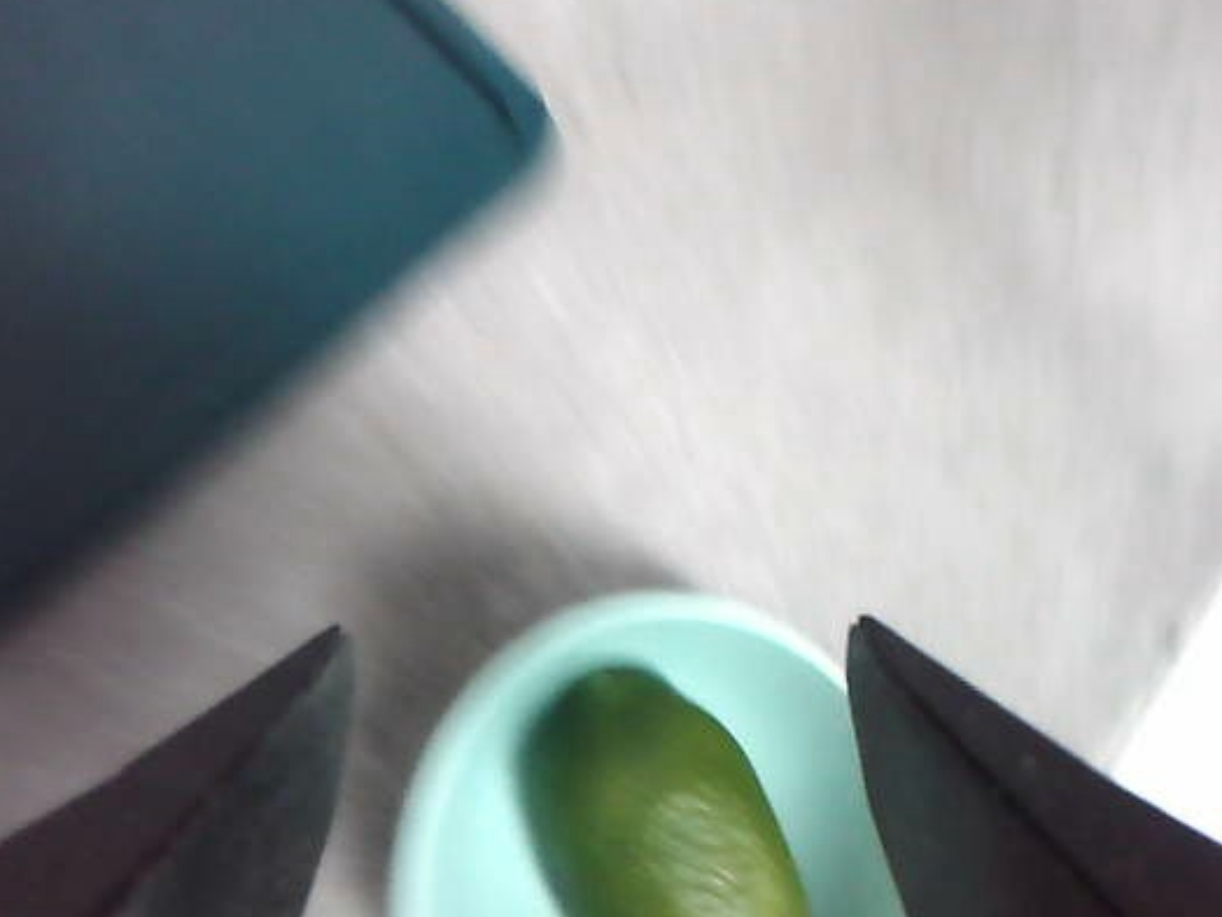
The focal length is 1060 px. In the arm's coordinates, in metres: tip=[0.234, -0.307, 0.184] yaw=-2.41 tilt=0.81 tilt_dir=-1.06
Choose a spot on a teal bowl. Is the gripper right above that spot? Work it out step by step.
Teal bowl: pixel (453, 820)
Spot straight below the gripper: (470, 773)
Error right in the picture ≈ -0.003 m
Error up in the picture ≈ -0.011 m
Picture right, in the arm's axes = (cos(yaw), sin(yaw)) = (cos(-2.41), sin(-2.41)) = (-0.744, -0.668)
Picture up, in the arm's axes = (-sin(yaw), cos(yaw)) = (0.668, -0.744)
Move = error right · picture right + error up · picture up = -0.003 · (-0.744, -0.668) + (-0.011) · (0.668, -0.744) = (-0.005, 0.010) m
New position = tip + move = (0.234, -0.307) + (-0.005, 0.010) = (0.229, -0.297) m
Distance to move = √((-0.005)² + 0.010²) = 0.011 m
Lined up (within 0.02 m)? 0.011 < 0.02, so yes
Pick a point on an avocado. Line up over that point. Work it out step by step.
Avocado: pixel (665, 829)
Spot straight below the gripper: (470, 773)
Error right in the picture ≈ 0.039 m
Error up in the picture ≈ -0.013 m
Picture right, in the arm's axes = (cos(yaw), sin(yaw)) = (cos(-2.41), sin(-2.41)) = (-0.744, -0.668)
Picture up, in the arm's axes = (-sin(yaw), cos(yaw)) = (0.668, -0.744)
Move = error right · picture right + error up · picture up = 0.039 · (-0.744, -0.668) + (-0.013) · (0.668, -0.744) = (-0.038, -0.016) m
New position = tip + move = (0.234, -0.307) + (-0.038, -0.016) = (0.196, -0.323) m
Distance to move = √((-0.038)² + (-0.016)²) = 0.041 m
Already lined up (within 0.02 m)? 0.041 ≥ 0.02, so no
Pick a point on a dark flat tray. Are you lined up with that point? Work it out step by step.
Dark flat tray: pixel (99, 234)
Spot straight below the gripper: (470, 773)
Error right in the picture ≈ -0.106 m
Error up in the picture ≈ 0.134 m
Picture right, in the arm's axes = (cos(yaw), sin(yaw)) = (cos(-2.41), sin(-2.41)) = (-0.744, -0.668)
Picture up, in the arm's axes = (-sin(yaw), cos(yaw)) = (0.668, -0.744)
Move = error right · picture right + error up · picture up = -0.106 · (-0.744, -0.668) + 0.134 · (0.668, -0.744) = (0.168, -0.029) m
New position = tip + move = (0.234, -0.307) + (0.168, -0.029) = (0.402, -0.336) m
Distance to move = √(0.168² + (-0.029)²) = 0.170 m
Lined up (within 0.02 m)? 0.170 ≥ 0.02, so no
